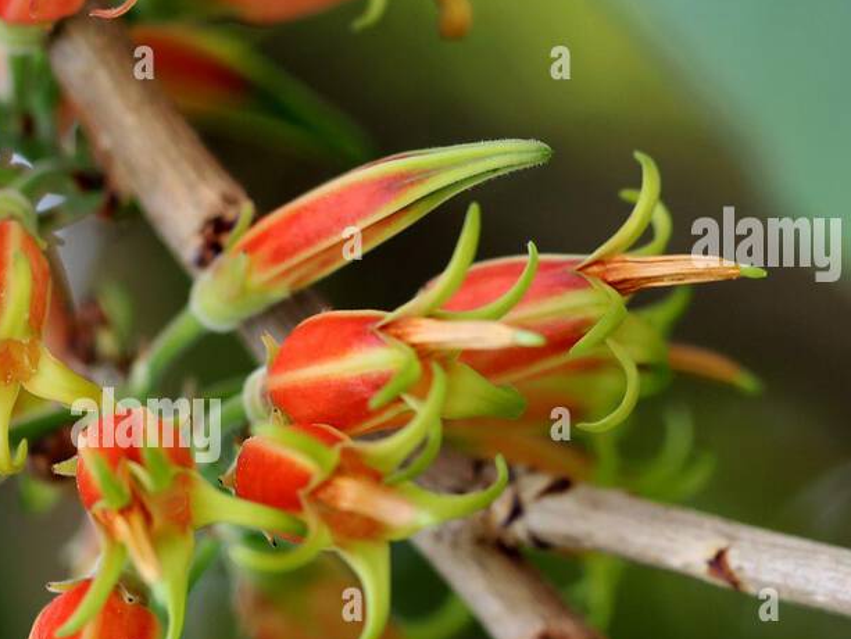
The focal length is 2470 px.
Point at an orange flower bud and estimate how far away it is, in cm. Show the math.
Position in the image: (342, 222)
Endpoints: (190, 300), (539, 142)
Size in pixels = √((539 - 190)² + (300 - 142)²) = 383 px
Physical size ≈ 2.9 cm
Depth = focal length × physical size / size in pixels = 2470 × 2.9 / 383 = 18.7 cm
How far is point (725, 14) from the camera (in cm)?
25.1
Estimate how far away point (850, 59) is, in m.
0.246
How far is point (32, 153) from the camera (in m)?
0.214
